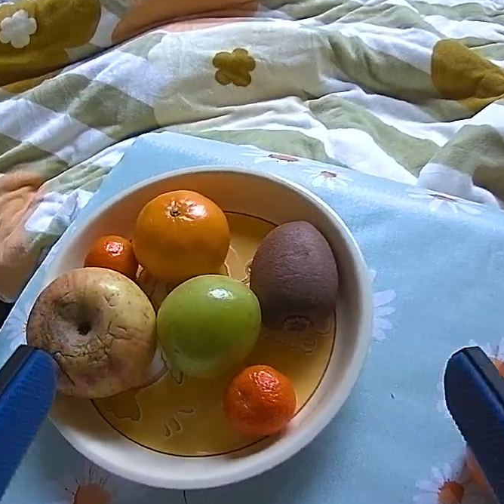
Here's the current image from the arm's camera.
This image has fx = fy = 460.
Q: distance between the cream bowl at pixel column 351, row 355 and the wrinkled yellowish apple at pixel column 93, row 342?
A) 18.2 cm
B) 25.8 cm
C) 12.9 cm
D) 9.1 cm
C

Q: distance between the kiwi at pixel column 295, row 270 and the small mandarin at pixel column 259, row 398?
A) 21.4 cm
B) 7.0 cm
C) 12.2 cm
B

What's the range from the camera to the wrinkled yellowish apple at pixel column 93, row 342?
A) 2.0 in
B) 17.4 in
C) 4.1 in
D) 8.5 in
D

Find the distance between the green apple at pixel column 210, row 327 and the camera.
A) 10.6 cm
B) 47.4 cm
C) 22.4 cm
C

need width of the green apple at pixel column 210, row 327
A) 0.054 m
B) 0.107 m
A

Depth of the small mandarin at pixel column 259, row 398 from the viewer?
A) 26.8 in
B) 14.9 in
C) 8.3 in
C

